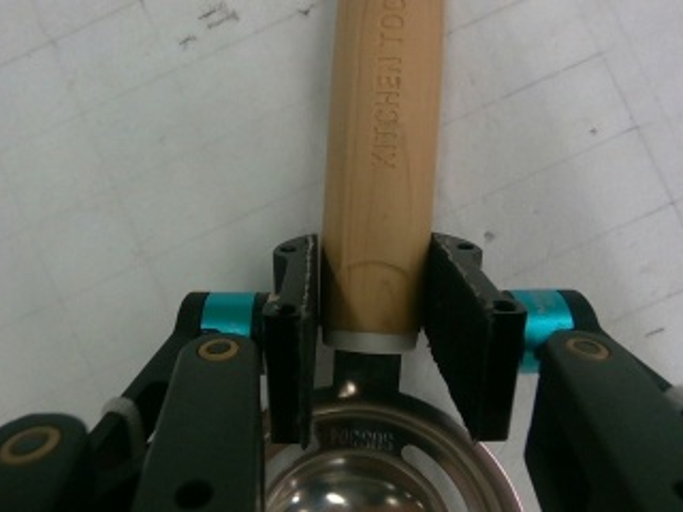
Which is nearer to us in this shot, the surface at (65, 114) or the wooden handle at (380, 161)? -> the wooden handle at (380, 161)
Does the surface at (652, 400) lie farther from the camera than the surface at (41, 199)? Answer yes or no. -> no
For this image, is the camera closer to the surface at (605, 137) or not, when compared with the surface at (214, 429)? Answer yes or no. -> no
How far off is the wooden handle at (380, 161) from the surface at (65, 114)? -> approximately 3.1 in
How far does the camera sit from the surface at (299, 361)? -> approximately 2.6 in
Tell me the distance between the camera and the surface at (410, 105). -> approximately 3.4 in
